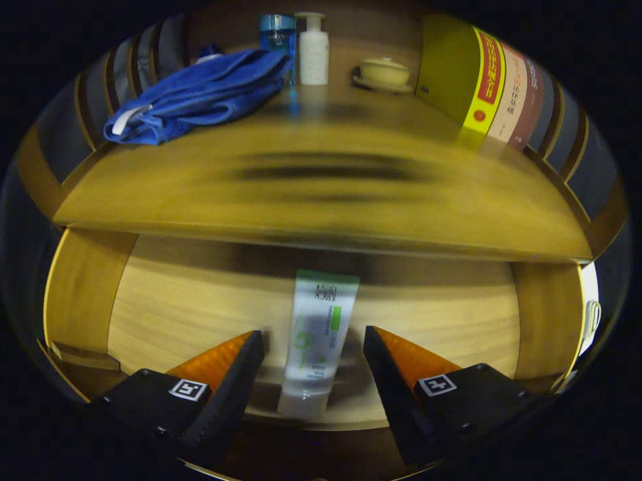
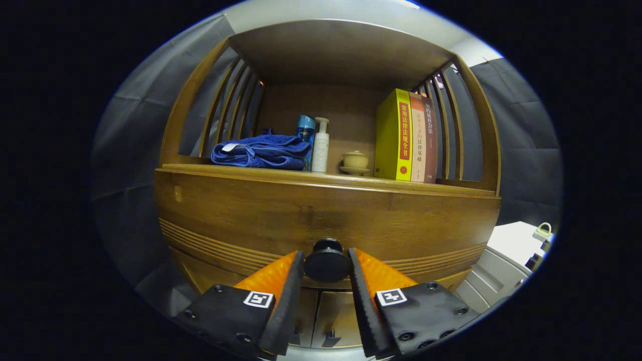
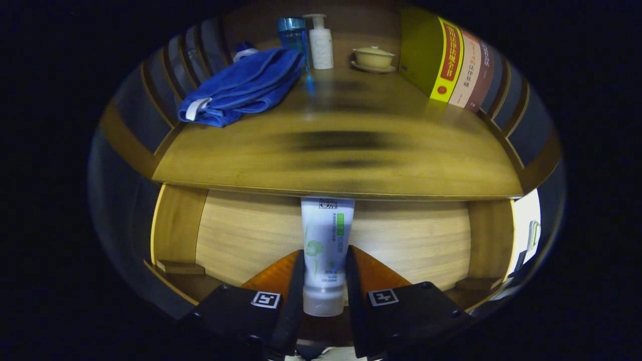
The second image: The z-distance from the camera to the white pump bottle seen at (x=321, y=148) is 48 centimetres.
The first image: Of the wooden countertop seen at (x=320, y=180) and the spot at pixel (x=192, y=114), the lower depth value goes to the wooden countertop seen at (x=320, y=180).
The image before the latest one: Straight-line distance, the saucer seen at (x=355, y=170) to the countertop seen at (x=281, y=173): 32 centimetres.
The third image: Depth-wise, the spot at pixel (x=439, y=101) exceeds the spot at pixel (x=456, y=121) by 3 centimetres.
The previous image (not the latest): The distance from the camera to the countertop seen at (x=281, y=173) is 16 centimetres.
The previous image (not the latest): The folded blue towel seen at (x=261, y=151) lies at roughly 26 centimetres from the camera.
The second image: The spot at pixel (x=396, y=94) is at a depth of 35 centimetres.
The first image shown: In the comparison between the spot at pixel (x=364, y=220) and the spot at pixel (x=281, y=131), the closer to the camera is the spot at pixel (x=364, y=220).
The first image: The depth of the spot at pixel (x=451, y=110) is 19 centimetres.
